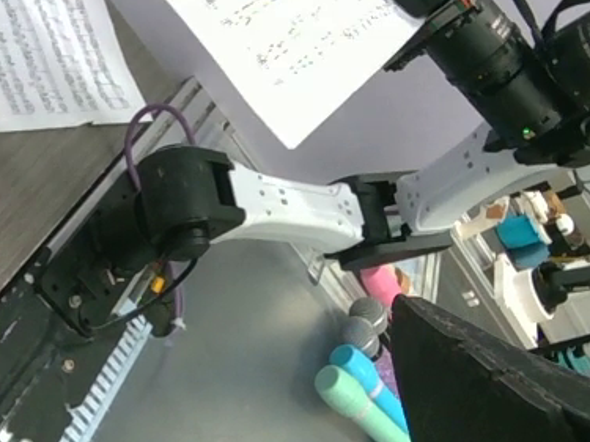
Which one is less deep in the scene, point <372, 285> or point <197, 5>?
Pretty sure it's point <197, 5>.
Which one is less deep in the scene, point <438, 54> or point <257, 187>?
Pretty sure it's point <438, 54>.
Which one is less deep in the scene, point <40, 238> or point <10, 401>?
Pretty sure it's point <10, 401>.
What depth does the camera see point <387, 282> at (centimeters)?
103.6 centimeters, roughly.
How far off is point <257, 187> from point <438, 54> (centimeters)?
18.9 centimeters or so.
